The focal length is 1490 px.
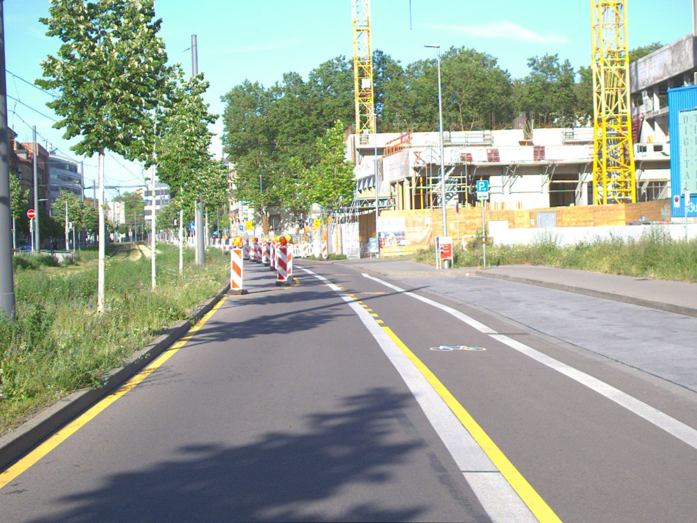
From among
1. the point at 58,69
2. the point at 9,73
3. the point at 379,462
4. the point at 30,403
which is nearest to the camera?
the point at 379,462

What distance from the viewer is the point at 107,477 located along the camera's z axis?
375 inches

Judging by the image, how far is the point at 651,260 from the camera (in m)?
41.5

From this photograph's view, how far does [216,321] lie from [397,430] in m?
14.5

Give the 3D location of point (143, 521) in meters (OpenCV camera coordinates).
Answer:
(-1.11, 1.41, 8.14)

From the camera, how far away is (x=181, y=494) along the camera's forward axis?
8.95 meters

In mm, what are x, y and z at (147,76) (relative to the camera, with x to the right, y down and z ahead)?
(-3411, -3098, 25247)

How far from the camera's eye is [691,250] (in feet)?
123

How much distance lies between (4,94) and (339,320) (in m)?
10.8

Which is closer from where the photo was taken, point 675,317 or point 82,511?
point 82,511

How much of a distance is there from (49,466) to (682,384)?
768 centimetres

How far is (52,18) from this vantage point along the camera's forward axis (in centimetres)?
2502

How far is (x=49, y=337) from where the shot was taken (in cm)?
1587

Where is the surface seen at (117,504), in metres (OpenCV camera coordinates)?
(-1.32, 1.39, 8.56)

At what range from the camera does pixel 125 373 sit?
15327 millimetres

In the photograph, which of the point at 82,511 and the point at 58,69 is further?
the point at 58,69

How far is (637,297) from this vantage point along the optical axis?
101 feet

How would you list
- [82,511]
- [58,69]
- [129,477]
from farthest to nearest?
[58,69] → [129,477] → [82,511]

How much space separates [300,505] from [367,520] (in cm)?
57

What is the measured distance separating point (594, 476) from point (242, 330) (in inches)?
580

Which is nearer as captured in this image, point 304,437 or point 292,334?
point 304,437

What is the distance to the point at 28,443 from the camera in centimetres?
1040

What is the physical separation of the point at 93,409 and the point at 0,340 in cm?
295
